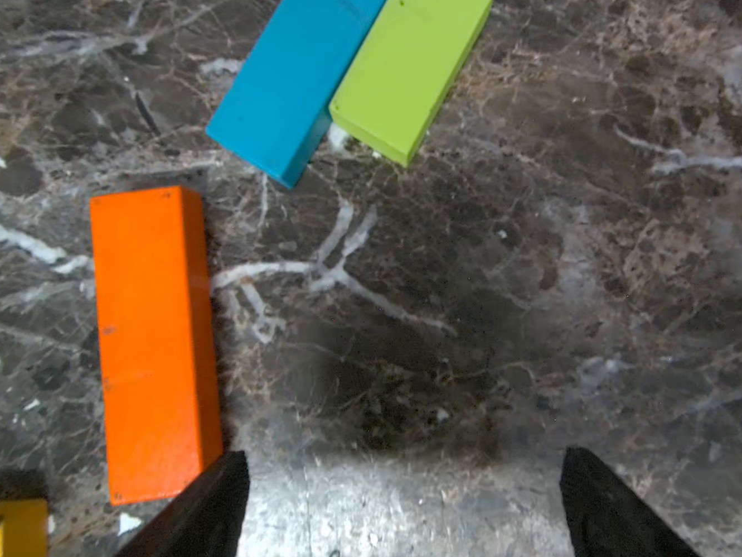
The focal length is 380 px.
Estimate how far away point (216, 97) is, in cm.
13.6
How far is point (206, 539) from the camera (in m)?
0.076
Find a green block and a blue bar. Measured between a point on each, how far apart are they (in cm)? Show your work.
Green block: at (436, 10), depth ≈ 12.5 cm
Blue bar: at (272, 116), depth ≈ 12.2 cm
Difference across the image ≈ 6.3 cm
Depth difference = 12.5 − 12.2 = 0.3 cm
Distance = √(difference across the image² + depth difference²) = √(6.3² + 0.3²) = 6.3 cm
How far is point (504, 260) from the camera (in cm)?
13.3
